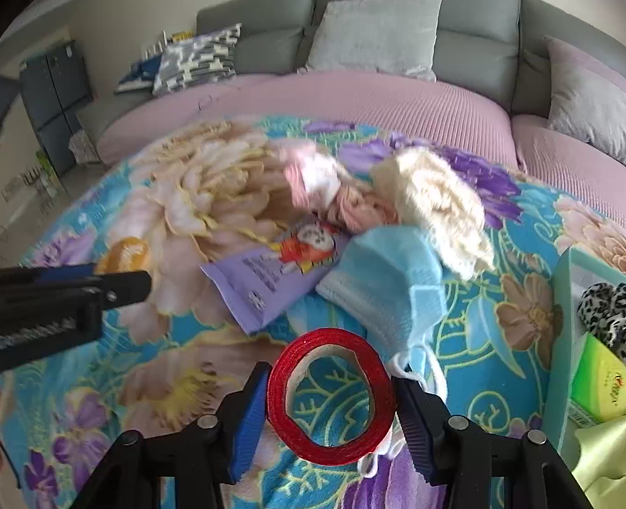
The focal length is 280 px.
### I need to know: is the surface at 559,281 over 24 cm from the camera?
no

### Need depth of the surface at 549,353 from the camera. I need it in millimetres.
120 mm.

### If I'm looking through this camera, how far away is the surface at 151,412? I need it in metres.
The camera is 0.127 m from the surface at 151,412.

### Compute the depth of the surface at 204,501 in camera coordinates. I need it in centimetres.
The depth is 4.0 cm.

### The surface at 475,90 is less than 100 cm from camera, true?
yes

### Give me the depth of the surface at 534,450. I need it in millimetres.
About 45 mm from the camera.

